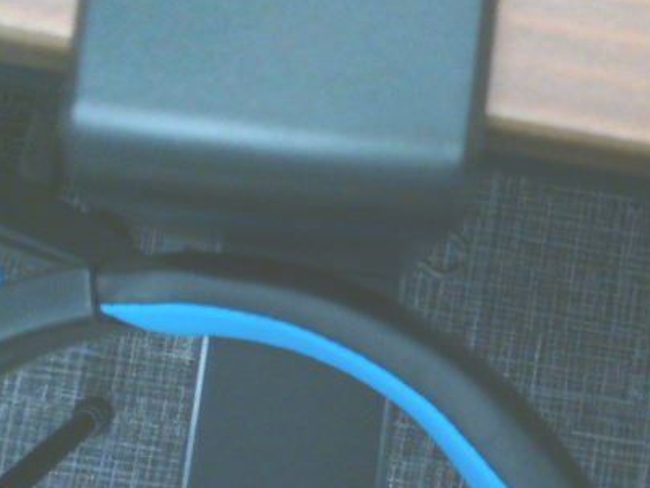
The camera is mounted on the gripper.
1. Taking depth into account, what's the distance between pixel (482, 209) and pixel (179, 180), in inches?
around 29.8 inches
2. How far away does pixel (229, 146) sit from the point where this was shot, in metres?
around 0.092 metres
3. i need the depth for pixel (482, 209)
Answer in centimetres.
around 83.8 centimetres
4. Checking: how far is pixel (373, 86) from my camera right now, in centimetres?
around 9.0 centimetres
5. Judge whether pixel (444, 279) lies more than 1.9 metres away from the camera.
no
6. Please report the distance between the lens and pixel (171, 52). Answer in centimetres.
around 9.3 centimetres
